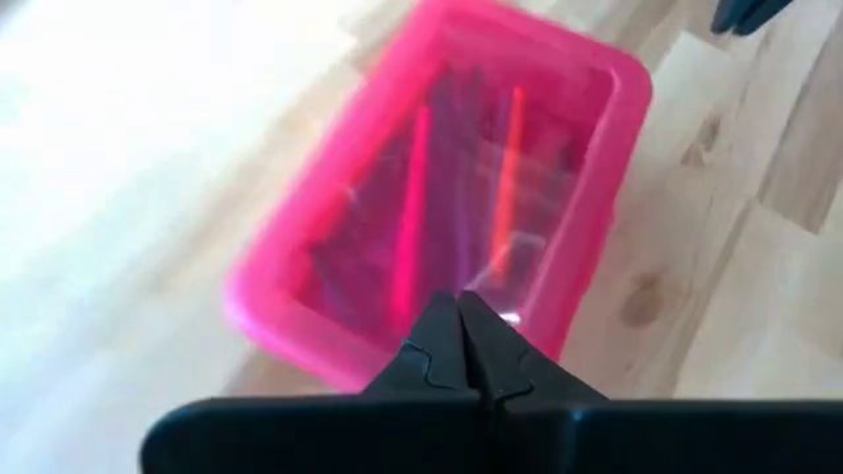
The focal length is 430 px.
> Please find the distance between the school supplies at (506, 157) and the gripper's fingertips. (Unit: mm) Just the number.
169
